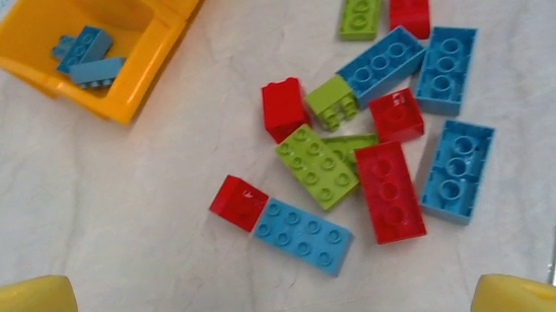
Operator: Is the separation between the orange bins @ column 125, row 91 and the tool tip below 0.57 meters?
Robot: Yep
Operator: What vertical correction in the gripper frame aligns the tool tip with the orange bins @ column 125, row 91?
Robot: Down: 0.043 meters
